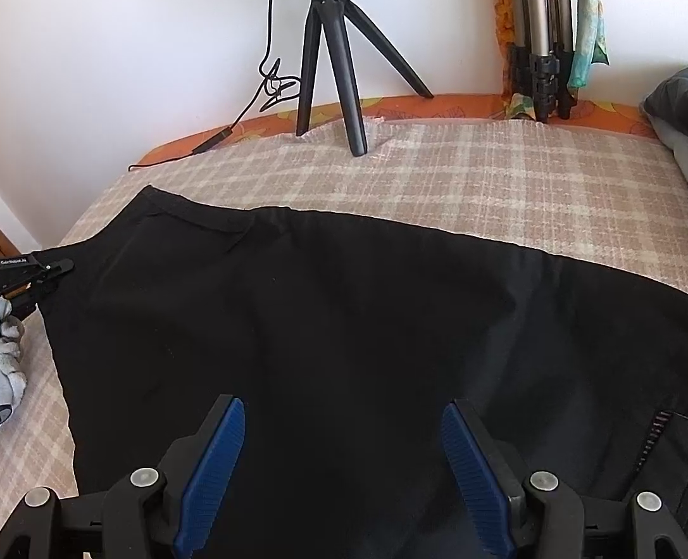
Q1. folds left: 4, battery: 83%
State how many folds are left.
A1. 4 folds

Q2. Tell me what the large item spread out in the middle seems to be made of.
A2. Woven fabric

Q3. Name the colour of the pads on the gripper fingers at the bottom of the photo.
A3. The pads are blue.

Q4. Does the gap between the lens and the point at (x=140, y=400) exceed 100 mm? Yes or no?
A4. Yes.

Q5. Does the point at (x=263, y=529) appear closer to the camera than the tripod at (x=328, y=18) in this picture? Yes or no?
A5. Yes.

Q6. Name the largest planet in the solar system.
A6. Jupiter

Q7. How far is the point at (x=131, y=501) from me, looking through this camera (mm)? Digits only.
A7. 61

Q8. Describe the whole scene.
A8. A large black piece of fabric, possibly a garment, is spread over a checked beige cloth. Behind it are the legs of a black tripod, a loose black cable and some upright metal poles against a white wall. Two gripper fingers reach in from the bottom of the view, and another dark gripper holds the fabric at the left.

